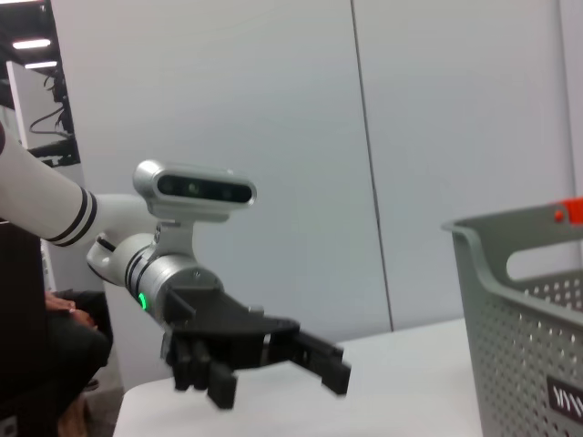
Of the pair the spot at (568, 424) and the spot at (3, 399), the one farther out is the spot at (3, 399).
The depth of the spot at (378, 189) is 80.7 cm.
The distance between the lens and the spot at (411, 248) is 82.3 cm.
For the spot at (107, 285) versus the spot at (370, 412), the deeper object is the spot at (107, 285).
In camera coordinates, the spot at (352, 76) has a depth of 78.0 cm.
